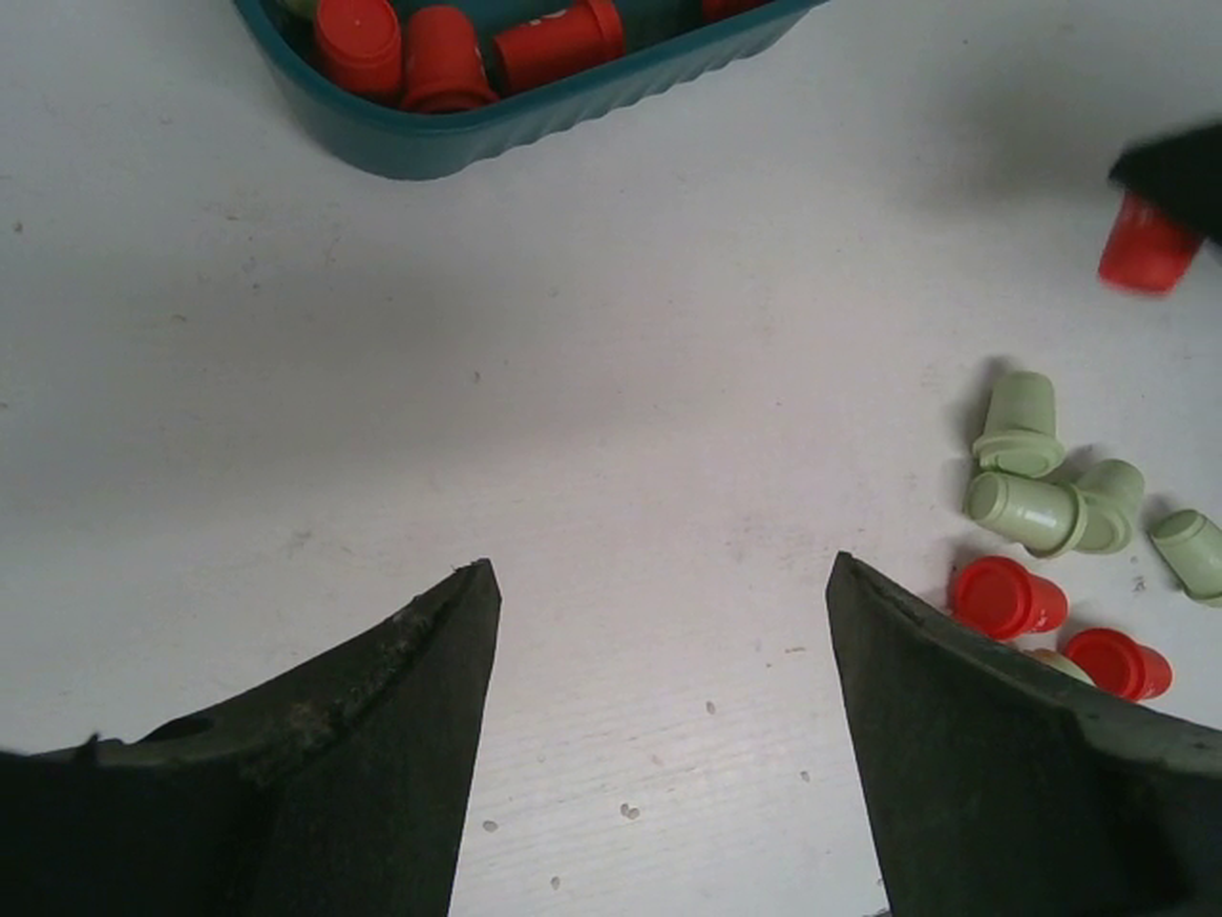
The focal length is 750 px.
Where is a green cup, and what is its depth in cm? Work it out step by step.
Location: (1020, 444)
Edge pixels: (1014, 473), (1034, 373)
Apparent span = √((1034 - 1014)² + (473 - 373)²) = 102 px
Actual span ≈ 4.7 cm
Depth = focal length × actual span / apparent span = 750 × 4.7 / 102 = 34.6 cm
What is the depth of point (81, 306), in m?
0.239
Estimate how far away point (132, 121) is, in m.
0.247
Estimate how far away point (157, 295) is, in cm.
24.6
